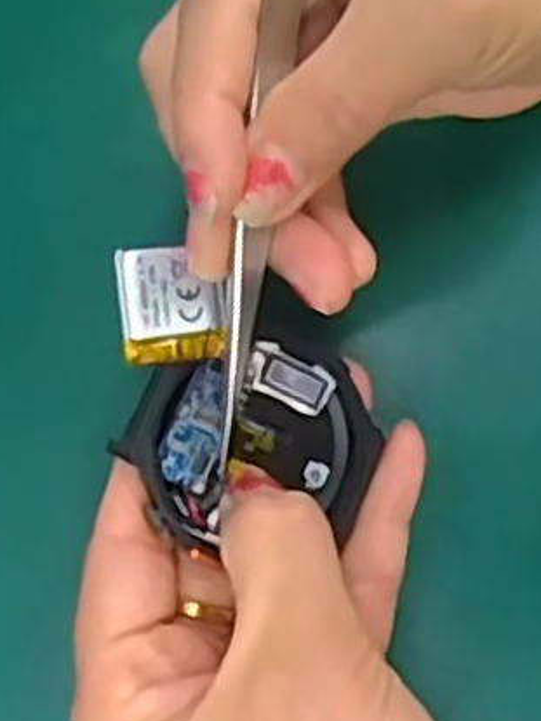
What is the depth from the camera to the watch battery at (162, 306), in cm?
20.8
